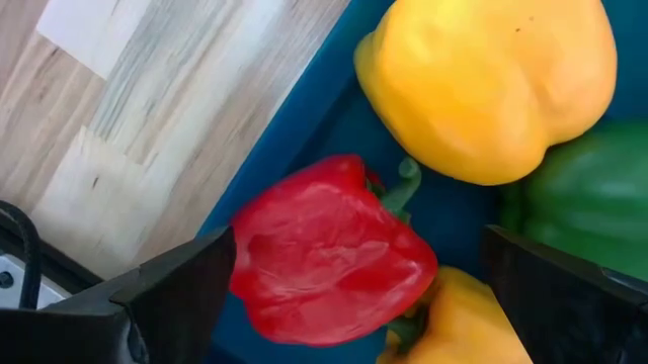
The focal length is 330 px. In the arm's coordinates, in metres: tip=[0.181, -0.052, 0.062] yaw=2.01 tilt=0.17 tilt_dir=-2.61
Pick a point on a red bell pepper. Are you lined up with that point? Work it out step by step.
Red bell pepper: at (324, 265)
Going straight down, the gripper lands at: (356, 234)
Offset right in the image ≈ -0.012 m
Offset up in the image ≈ -0.011 m
Image right, in the arm's axes = (cos(yaw), sin(yaw)) = (cos(2.01), sin(2.01)) = (-0.425, 0.905)
Image up, in the arm's axes = (-sin(yaw), cos(yaw)) = (-0.905, -0.425)
Move = offset right × image right + offset up × image up = -0.012 × (-0.425, 0.905) + (-0.011) × (-0.905, -0.425) = (0.015, -0.006) m
New position = tip + move = (0.181, -0.052) + (0.015, -0.006) = (0.196, -0.058) m
Length of the move = √(0.015² + (-0.006)²) = 0.016 m
Lined up (within 0.02 m)? 0.016 < 0.02, so yes
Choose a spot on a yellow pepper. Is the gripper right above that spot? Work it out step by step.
Yellow pepper: at (486, 86)
Going straight down, the gripper lands at: (356, 234)
Offset right in the image ≈ 0.039 m
Offset up in the image ≈ 0.050 m
Image right, in the arm's axes = (cos(yaw), sin(yaw)) = (cos(2.01), sin(2.01)) = (-0.425, 0.905)
Image up, in the arm's axes = (-sin(yaw), cos(yaw)) = (-0.905, -0.425)
Move = offset right × image right + offset up × image up = 0.039 × (-0.425, 0.905) + 0.050 × (-0.905, -0.425) = (-0.062, 0.014) m
New position = tip + move = (0.181, -0.052) + (-0.062, 0.014) = (0.119, -0.038) m
Length of the move = √((-0.062)² + 0.014²) = 0.064 m
Lined up (within 0.02 m)? 0.064 ≥ 0.02, so no
